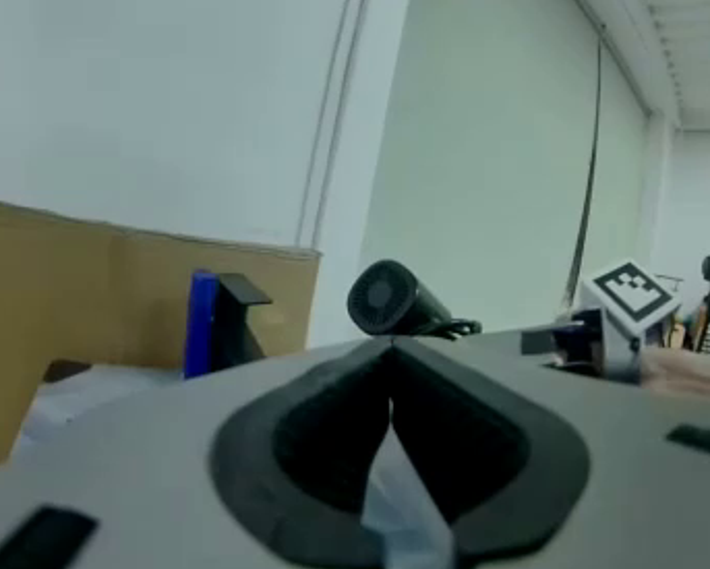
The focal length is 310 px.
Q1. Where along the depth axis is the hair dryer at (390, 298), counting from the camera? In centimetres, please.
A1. About 28.1 centimetres.

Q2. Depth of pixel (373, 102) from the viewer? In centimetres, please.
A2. The camera is 50.6 centimetres from pixel (373, 102).

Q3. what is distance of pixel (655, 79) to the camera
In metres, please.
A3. It's 1.675 metres away.

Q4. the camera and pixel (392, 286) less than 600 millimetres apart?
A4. Yes.

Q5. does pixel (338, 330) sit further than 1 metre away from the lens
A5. No.

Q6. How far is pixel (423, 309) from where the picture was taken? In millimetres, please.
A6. That's 277 millimetres.

